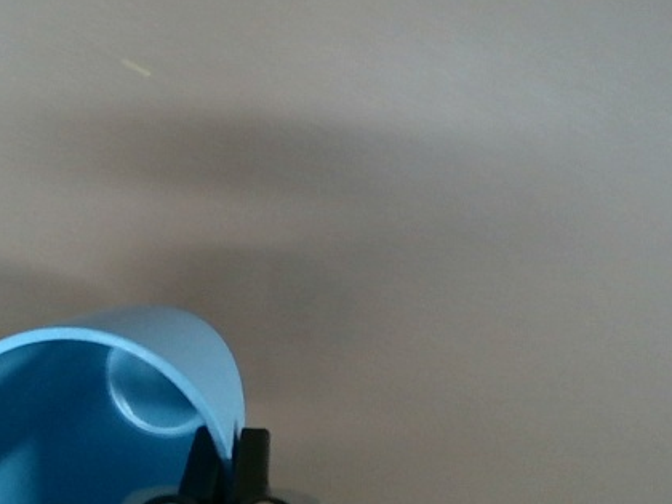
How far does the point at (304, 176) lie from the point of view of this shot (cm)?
30.8 centimeters
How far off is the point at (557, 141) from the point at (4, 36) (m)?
0.288 meters
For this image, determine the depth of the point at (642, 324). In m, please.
0.424 meters
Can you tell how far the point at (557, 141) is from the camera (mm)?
362 millimeters
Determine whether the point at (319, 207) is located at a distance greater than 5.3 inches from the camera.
yes
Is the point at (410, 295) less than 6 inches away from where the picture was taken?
no
